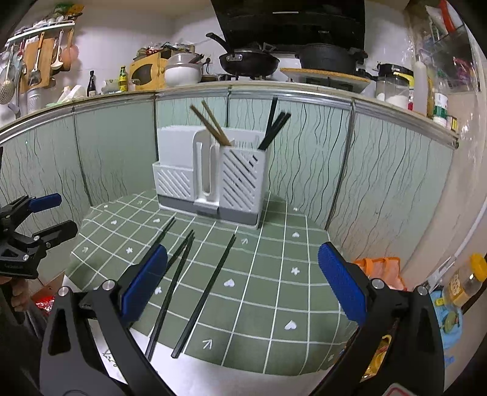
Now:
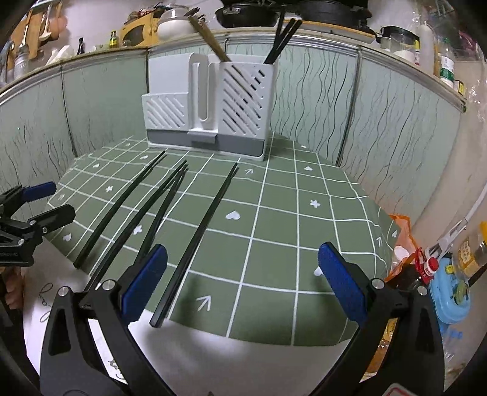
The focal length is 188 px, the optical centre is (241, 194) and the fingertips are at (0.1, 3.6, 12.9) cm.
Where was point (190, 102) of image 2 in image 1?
[195, 178]
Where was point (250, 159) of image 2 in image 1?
[246, 227]
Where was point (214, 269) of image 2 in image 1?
[214, 322]
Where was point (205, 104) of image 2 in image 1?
[208, 181]
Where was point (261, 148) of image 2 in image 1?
[255, 219]
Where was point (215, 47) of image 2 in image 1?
[217, 134]
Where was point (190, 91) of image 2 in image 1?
[194, 168]
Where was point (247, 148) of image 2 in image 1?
[243, 219]
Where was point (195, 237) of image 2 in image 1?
[202, 299]
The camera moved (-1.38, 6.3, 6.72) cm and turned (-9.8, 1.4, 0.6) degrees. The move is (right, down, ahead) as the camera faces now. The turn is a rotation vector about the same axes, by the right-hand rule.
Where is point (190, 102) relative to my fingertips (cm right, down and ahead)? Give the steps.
Same point in image 1: (195, 178)
Lens distortion: too large to triangulate
Estimated depth ≈ 28.2 cm
Right of the camera ≈ -8.7 cm
Down from the camera ≈ -15.6 cm
Offset = (right, down, depth) - fingertips = (-8.7, -15.6, 28.2) - (0.1, 3.6, 12.9) = (-8.8, -19.2, 15.3) cm
Between the fingers? no
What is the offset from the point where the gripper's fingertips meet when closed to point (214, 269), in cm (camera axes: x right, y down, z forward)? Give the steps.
Same point in image 1: (214, 322)
Lens distortion: too large to triangulate
Estimated depth ≈ 15.5 cm
Right of the camera ≈ -2.4 cm
Down from the camera ≈ 6.6 cm
Offset = (right, down, depth) - fingertips = (-2.4, 6.6, 15.5) - (0.1, 3.6, 12.9) = (-2.5, 3.0, 2.6) cm
Between the fingers? no
